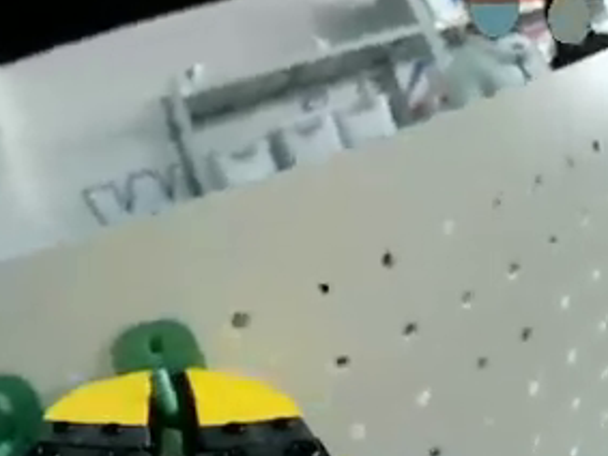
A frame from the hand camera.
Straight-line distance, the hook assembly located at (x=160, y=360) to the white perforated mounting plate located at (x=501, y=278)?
The distance is about 0.12 metres.
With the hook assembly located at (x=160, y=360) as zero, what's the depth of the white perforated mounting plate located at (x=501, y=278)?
Just about 0.04 metres.
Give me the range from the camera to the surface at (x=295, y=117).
The surface at (x=295, y=117) sits about 2.64 metres away.
